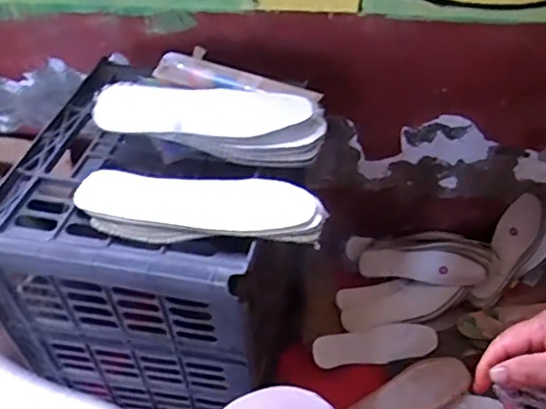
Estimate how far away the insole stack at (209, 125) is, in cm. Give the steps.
Edge pixels: (91, 114), (325, 134)
Actual size ≈ 25.2 cm
Size in pixels = √((325 − 91)² + (134 − 114)²) = 235 px
Focal length ≈ 570 px
Distance = focal length × actual size ÷ size in pixels = 570 × 25.2 ÷ 235 = 61.1 cm
